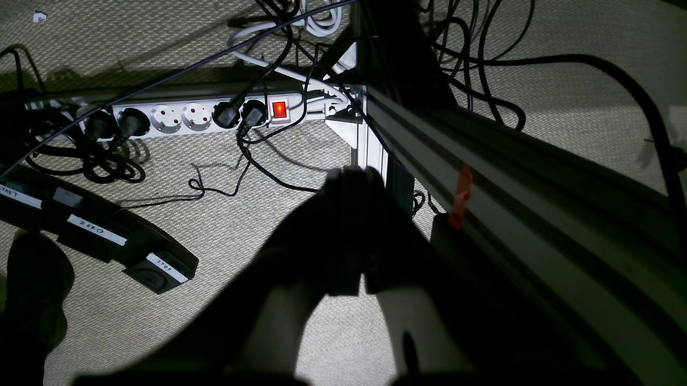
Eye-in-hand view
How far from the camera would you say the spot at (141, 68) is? 0.522 meters
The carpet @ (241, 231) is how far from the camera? 0.698 meters
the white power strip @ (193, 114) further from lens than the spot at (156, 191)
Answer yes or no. no
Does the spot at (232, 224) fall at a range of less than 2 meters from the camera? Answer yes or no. yes
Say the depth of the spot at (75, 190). 0.558 meters
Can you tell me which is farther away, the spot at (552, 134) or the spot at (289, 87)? the spot at (552, 134)
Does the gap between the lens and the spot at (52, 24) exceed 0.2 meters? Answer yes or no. yes
